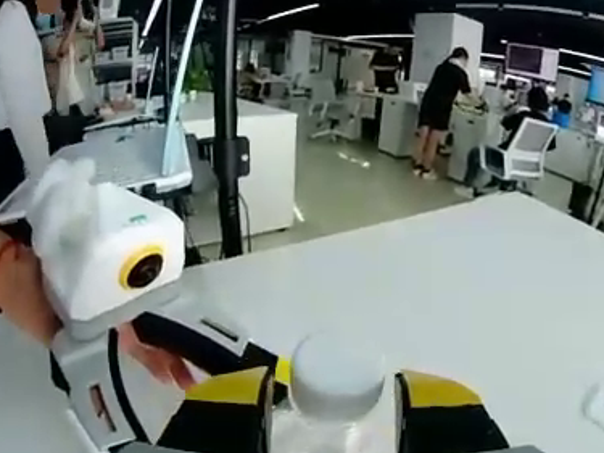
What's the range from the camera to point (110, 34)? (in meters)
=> 3.329 meters.
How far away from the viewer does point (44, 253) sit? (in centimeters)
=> The camera is 12.5 centimeters from point (44, 253).
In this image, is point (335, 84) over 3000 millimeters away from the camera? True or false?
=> True.
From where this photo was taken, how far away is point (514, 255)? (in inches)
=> Close to 20.2 inches.
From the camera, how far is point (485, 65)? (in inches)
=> That's 186.9 inches.
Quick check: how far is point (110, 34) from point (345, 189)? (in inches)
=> Around 140.7 inches.
